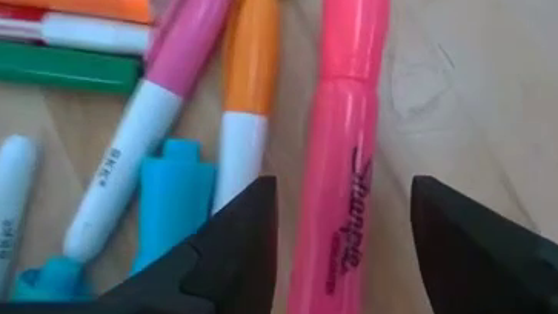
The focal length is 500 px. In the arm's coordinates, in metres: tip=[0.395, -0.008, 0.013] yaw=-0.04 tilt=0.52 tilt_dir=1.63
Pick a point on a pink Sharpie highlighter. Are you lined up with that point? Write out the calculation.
Pink Sharpie highlighter: pixel (328, 276)
Spot straight below the gripper: (344, 192)
Offset right in the image ≈ -0.003 m
Offset up in the image ≈ -0.020 m
Image right, in the arm's axes = (cos(yaw), sin(yaw)) = (cos(-0.04), sin(-0.04)) = (0.999, -0.040)
Image up, in the arm's axes = (-sin(yaw), cos(yaw)) = (0.040, 0.999)
Move = offset right × image right + offset up × image up = -0.003 × (0.999, -0.040) + (-0.020) × (0.040, 0.999) = (-0.004, -0.020) m
Goal = tip + move = (0.395, -0.008) + (-0.004, -0.020) = (0.391, -0.028) m
Distance to move = √((-0.004)² + (-0.020)²) = 0.02040 m
Lined up (within 0.02 m)? 0.02040 ≥ 0.02, so no
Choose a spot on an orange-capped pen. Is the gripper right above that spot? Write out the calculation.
Orange-capped pen: pixel (252, 40)
Spot straight below the gripper: (344, 192)
Offset right in the image ≈ -0.023 m
Offset up in the image ≈ 0.039 m
Image right, in the arm's axes = (cos(yaw), sin(yaw)) = (cos(-0.04), sin(-0.04)) = (0.999, -0.040)
Image up, in the arm's axes = (-sin(yaw), cos(yaw)) = (0.040, 0.999)
Move = offset right × image right + offset up × image up = -0.023 × (0.999, -0.040) + 0.039 × (0.040, 0.999) = (-0.021, 0.040) m
Goal = tip + move = (0.395, -0.008) + (-0.021, 0.040) = (0.374, 0.032) m
Distance to move = √((-0.021)² + 0.040²) = 0.045 m
Lined up (within 0.02 m)? 0.045 ≥ 0.02, so no
